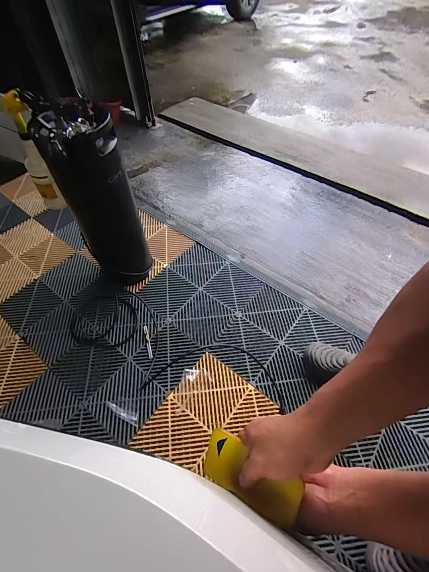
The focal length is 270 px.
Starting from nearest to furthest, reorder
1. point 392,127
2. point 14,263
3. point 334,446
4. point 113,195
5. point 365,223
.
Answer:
point 334,446 → point 113,195 → point 14,263 → point 365,223 → point 392,127

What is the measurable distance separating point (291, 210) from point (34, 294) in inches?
52.19

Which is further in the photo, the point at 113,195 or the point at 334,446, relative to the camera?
the point at 113,195

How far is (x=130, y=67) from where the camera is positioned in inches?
84.36

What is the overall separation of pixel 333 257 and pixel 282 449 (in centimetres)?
119.0

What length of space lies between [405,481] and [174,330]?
836 mm

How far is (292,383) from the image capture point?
922 mm

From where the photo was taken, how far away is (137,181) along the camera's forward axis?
5.535ft

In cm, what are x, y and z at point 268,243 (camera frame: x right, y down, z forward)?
(26.3, -20.6, 134.5)

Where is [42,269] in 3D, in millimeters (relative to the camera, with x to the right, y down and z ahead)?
(-758, -73, 1210)

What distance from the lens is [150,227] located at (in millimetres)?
1361

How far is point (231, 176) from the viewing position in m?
1.76

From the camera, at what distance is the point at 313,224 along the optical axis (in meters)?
1.47

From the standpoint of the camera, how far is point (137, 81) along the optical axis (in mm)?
2175

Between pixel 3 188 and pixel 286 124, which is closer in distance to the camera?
pixel 3 188

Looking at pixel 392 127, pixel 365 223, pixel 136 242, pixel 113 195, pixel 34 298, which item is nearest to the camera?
pixel 113 195

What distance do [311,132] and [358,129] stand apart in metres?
0.36

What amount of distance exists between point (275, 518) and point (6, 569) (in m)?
0.27

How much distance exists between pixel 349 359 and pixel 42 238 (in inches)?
56.37

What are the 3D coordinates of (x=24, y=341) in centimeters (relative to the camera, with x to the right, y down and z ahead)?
(-70.0, 20.5, 101.1)

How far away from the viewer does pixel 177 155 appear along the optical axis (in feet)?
6.37

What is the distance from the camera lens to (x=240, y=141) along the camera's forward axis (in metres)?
2.17
